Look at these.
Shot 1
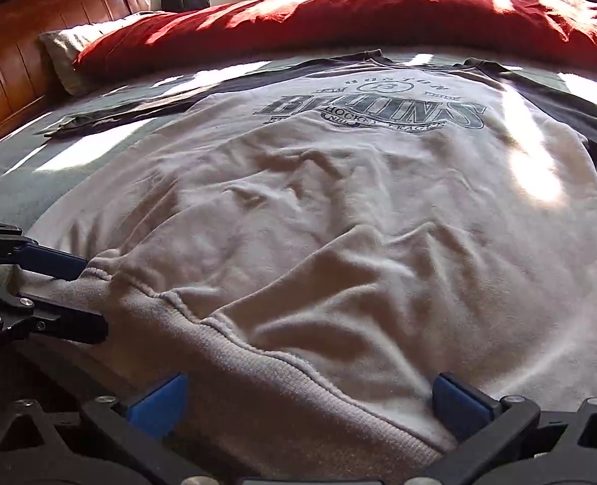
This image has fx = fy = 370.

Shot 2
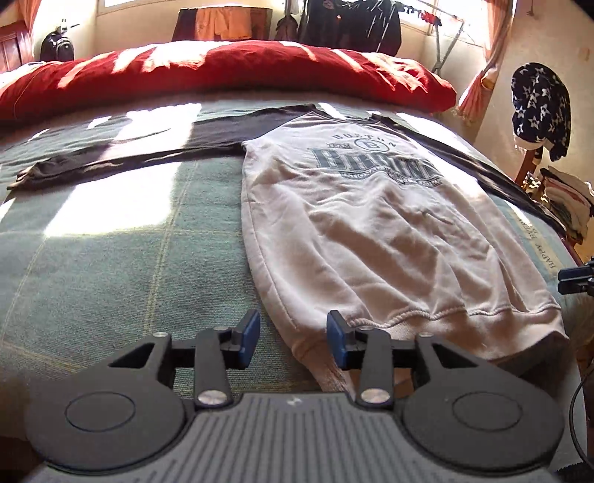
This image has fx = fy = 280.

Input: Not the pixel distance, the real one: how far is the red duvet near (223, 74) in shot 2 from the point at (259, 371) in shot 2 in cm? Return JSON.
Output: {"value_cm": 76.3}
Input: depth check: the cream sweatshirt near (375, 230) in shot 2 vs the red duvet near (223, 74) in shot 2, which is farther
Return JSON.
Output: {"value": "red duvet"}
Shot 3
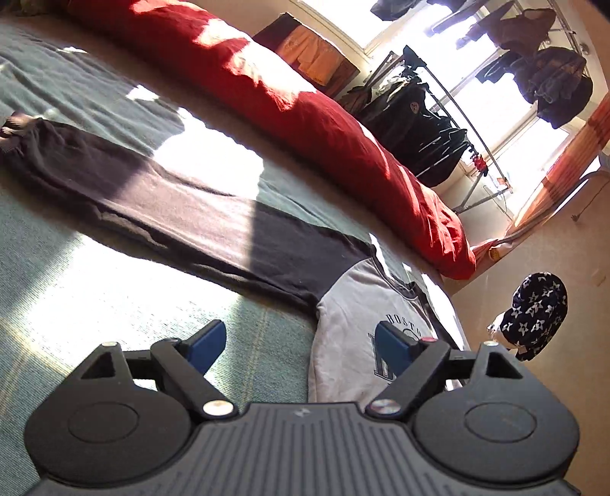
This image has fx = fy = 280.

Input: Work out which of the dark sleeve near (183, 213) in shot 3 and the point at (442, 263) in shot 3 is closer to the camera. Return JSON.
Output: {"value": "dark sleeve near (183, 213) in shot 3"}
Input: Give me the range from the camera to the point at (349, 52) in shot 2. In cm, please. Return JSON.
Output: {"value_cm": 88.0}
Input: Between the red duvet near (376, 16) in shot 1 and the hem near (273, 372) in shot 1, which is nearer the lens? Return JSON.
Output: {"value": "hem"}
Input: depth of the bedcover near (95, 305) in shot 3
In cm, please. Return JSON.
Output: {"value_cm": 16.0}
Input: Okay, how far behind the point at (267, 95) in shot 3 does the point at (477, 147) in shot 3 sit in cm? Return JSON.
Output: {"value_cm": 159.5}
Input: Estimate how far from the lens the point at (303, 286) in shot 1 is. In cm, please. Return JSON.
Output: {"value_cm": 17.6}
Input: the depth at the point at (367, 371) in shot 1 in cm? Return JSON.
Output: {"value_cm": 14.2}
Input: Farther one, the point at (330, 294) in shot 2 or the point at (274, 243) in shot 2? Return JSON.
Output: {"value": "point at (274, 243) in shot 2"}
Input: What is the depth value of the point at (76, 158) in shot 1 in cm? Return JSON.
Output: {"value_cm": 44.6}
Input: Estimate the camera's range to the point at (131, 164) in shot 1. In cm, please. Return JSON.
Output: {"value_cm": 34.8}
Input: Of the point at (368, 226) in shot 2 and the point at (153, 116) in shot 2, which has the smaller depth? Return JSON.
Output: {"value": "point at (368, 226) in shot 2"}
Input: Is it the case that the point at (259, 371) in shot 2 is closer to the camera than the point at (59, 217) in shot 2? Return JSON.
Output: {"value": true}
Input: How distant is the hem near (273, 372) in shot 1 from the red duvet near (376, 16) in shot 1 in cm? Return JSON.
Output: {"value_cm": 80.1}
